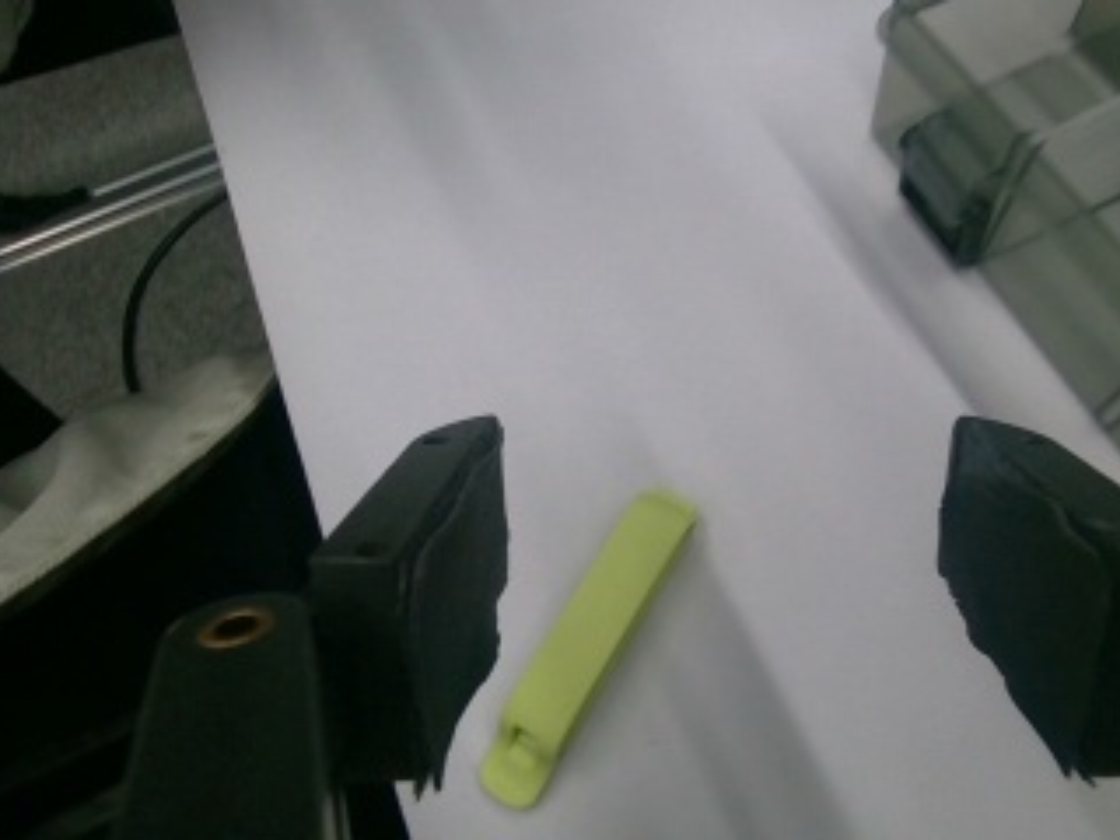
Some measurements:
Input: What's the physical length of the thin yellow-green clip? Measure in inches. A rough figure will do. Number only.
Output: 3
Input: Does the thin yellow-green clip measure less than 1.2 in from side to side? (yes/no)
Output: yes
